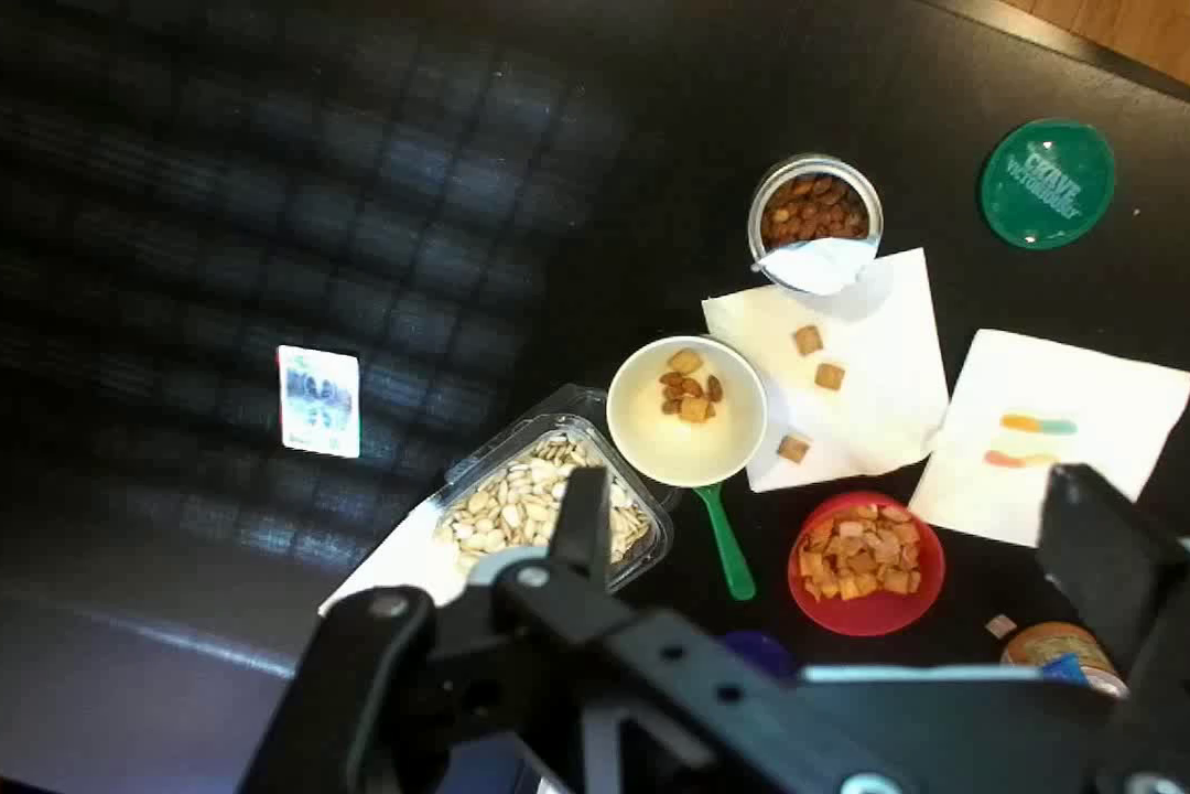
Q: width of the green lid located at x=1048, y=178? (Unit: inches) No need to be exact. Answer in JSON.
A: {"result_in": 3}
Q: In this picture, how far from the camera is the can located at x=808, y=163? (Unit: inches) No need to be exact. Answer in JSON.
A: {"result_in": 21}
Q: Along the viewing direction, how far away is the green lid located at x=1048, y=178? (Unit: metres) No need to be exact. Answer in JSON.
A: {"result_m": 0.55}
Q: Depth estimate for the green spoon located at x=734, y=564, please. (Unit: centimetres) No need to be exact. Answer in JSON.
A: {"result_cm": 67}
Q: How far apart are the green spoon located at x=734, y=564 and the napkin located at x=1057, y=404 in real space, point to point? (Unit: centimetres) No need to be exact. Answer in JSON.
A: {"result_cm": 28}
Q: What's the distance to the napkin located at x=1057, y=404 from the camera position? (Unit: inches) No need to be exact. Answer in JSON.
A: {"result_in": 24}
